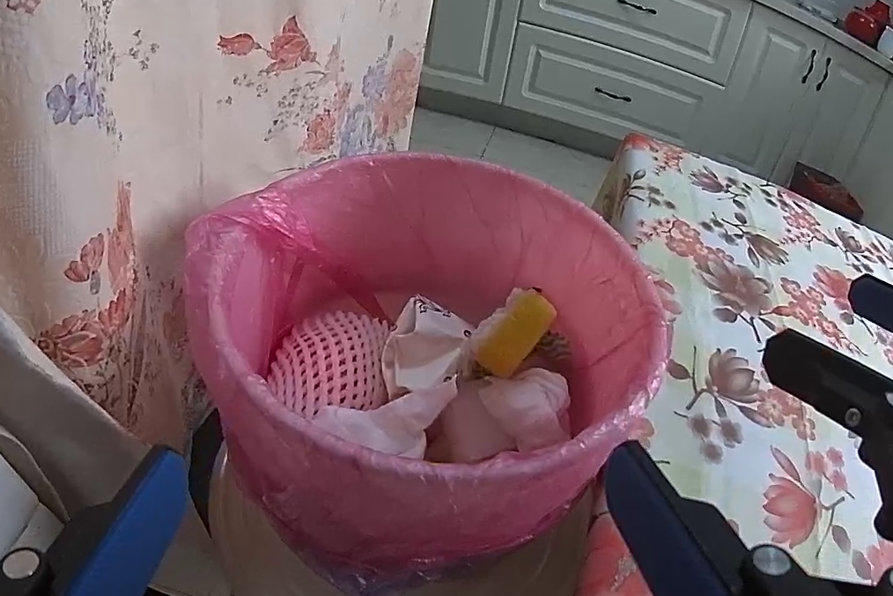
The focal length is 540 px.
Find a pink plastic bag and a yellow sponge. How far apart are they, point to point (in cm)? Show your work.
Pink plastic bag: pixel (460, 234), depth ≈ 38.7 cm
Yellow sponge: pixel (513, 329), depth ≈ 31.7 cm
Gap in the image plane ≈ 6.9 cm
Depth gap = 38.7 − 31.7 = 7.0 cm
Total distance = √(gap in the image plane² + depth gap²) = √(6.9² + 7.0²) = 9.8 cm
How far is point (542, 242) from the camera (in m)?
0.358
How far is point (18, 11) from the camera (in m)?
0.136
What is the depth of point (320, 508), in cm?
22.1
